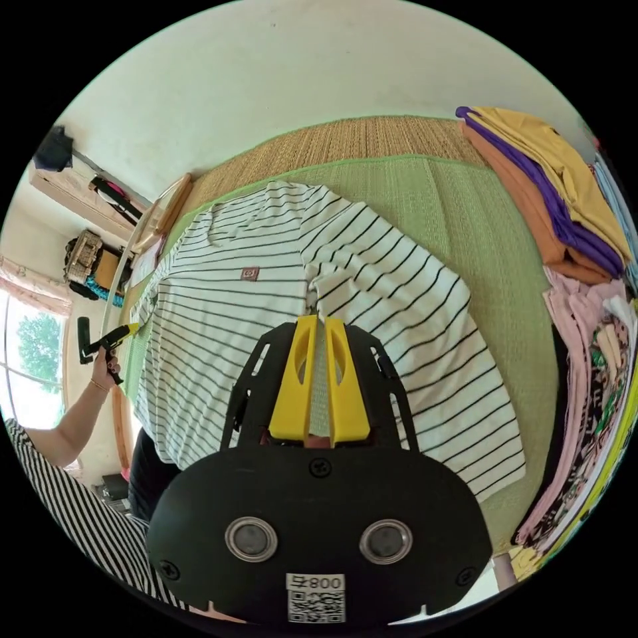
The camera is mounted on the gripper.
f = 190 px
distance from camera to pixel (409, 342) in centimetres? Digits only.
19.2
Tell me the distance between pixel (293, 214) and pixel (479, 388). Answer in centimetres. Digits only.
37.7
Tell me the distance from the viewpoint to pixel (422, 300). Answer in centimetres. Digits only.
19.6
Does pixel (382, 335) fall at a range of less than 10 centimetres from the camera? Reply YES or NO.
NO
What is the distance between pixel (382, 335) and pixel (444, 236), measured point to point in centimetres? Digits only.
15.7
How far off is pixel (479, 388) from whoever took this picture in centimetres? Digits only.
15.7
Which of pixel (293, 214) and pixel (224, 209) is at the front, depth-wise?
pixel (293, 214)
